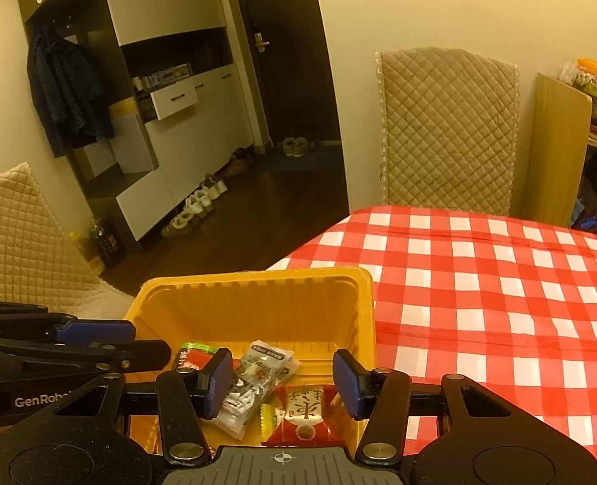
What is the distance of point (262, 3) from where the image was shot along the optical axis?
2369 millimetres

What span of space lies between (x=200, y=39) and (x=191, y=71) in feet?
0.99

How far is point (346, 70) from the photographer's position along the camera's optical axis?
1075 millimetres

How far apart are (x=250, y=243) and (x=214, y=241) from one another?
24.0 cm

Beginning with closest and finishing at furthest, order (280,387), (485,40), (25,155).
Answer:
(280,387) < (485,40) < (25,155)

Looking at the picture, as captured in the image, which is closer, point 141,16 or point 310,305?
point 310,305

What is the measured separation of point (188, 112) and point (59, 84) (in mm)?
975

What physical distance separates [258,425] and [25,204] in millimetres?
1025

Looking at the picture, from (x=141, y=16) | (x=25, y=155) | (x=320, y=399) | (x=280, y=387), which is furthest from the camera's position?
(x=141, y=16)

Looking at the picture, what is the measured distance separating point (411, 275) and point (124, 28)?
84.64 inches

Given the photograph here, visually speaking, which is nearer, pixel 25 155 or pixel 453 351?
pixel 453 351

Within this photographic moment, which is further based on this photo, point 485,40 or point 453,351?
point 485,40

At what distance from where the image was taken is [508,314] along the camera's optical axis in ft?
0.91

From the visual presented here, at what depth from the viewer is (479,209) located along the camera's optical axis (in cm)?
94.8

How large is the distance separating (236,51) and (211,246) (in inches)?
73.27

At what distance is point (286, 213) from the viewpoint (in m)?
2.04

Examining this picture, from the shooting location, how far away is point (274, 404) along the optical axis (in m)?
0.24

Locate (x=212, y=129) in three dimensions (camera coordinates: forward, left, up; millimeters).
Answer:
(2426, 657, 900)

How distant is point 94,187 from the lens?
1859mm

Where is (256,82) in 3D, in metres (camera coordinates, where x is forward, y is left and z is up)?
(2.774, 0.368, 1.482)

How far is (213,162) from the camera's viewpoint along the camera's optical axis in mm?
2486

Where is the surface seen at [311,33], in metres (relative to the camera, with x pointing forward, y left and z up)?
(2.395, -0.128, 1.778)

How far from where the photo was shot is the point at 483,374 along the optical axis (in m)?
0.23
